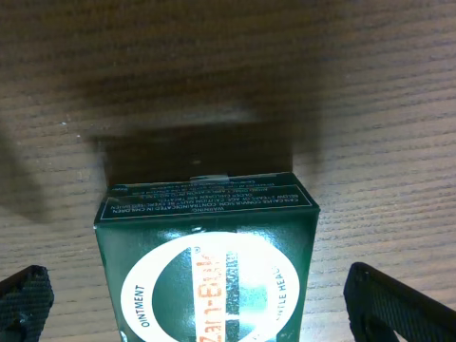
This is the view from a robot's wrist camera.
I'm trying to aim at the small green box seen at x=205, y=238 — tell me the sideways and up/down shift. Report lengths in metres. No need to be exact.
Right: 0.01 meters / up: 0.02 meters.
